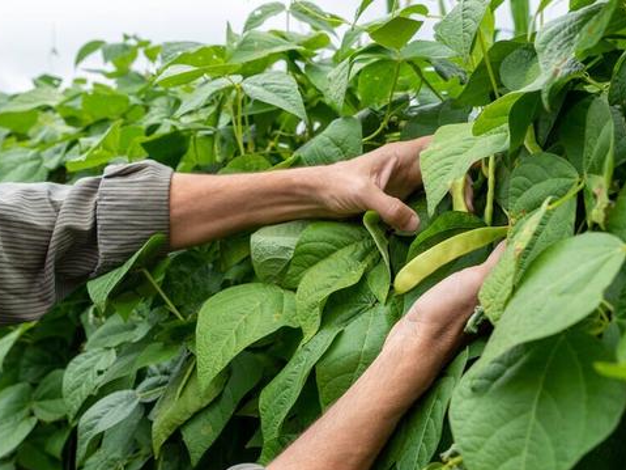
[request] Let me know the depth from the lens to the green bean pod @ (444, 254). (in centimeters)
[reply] Around 148 centimeters.
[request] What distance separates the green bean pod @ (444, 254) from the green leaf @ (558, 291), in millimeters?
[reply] Around 357 millimeters.
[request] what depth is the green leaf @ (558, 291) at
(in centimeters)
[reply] Around 113 centimeters.
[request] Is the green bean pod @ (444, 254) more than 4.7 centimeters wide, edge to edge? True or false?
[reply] False.
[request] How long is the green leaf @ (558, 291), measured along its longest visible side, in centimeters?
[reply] Around 15 centimeters.
